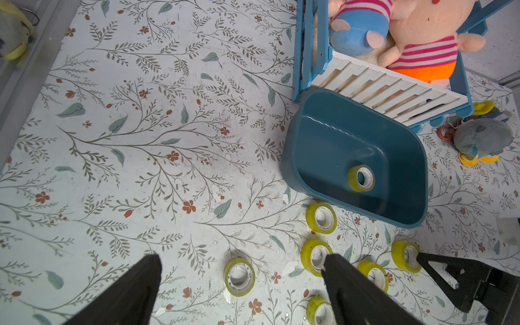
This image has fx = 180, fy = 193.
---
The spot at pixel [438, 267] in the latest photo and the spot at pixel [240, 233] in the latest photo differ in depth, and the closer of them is the spot at pixel [240, 233] in the latest photo.
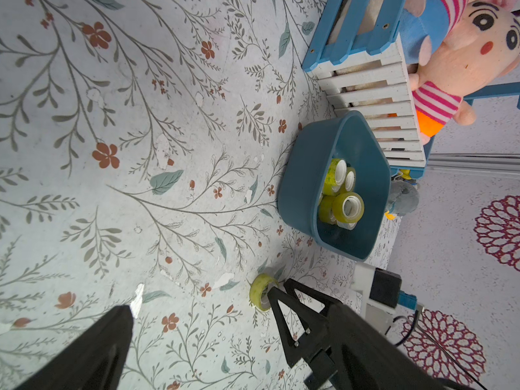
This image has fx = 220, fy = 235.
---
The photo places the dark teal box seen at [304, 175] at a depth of 28 cm.
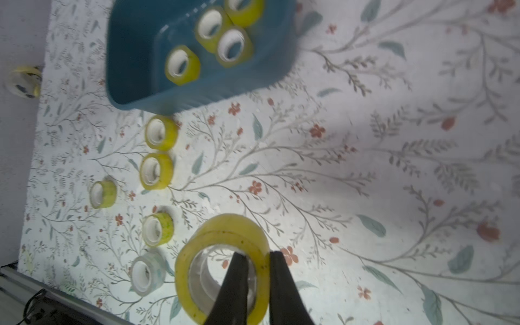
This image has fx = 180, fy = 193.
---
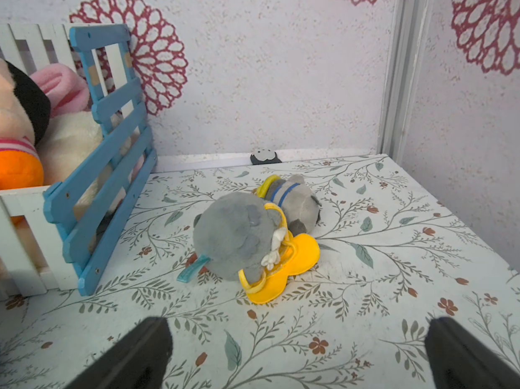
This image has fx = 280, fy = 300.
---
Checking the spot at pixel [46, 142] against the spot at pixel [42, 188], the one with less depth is the spot at pixel [42, 188].
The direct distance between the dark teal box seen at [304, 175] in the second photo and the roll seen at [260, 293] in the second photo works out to 16 cm.
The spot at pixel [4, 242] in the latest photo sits 27 cm from the camera.
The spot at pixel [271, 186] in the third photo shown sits 20 cm from the camera.
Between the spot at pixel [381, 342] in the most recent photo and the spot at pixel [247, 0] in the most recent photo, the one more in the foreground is the spot at pixel [381, 342] in the most recent photo.
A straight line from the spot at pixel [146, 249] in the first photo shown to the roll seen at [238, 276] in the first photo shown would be 13 cm long.
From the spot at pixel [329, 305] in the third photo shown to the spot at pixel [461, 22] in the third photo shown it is 26 cm.
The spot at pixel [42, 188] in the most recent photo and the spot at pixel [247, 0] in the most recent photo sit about 37 cm from each other.
